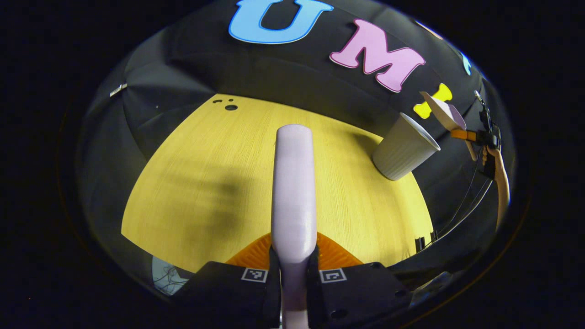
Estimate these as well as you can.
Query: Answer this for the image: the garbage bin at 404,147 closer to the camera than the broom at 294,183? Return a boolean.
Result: false
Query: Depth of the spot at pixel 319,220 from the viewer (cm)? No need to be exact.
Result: It's roughly 31 cm from the lens.
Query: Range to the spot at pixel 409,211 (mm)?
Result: About 405 mm.
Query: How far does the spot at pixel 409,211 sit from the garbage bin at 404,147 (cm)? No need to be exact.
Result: It's about 28 cm.
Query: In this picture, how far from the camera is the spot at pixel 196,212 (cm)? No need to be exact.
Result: Looks like 25 cm.
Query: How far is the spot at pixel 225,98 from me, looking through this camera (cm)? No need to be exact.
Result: The camera is 53 cm from the spot at pixel 225,98.
